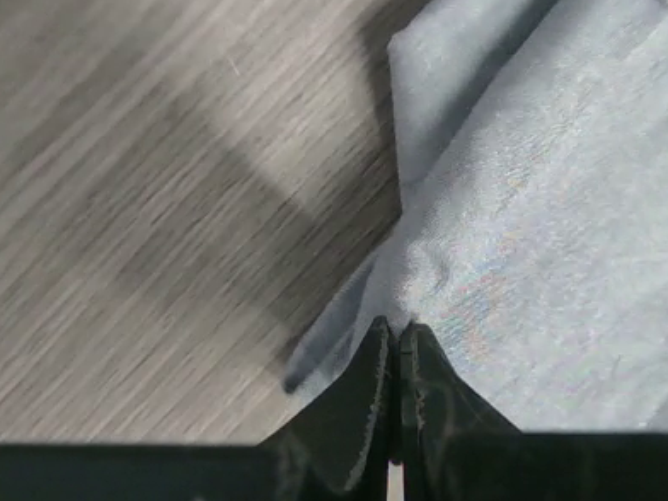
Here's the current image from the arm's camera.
From the viewpoint of this photo, point (67, 287) is 157 mm away.
Looking through the camera, point (368, 46) is about 154 mm away.
The z-distance from the camera to point (602, 133) is 157 mm.
From where the picture was taken, point (333, 87) is about 155 mm away.
From point (394, 184) to point (368, 46) it is 35 mm.
The range from the camera to point (616, 55) is 149 mm.
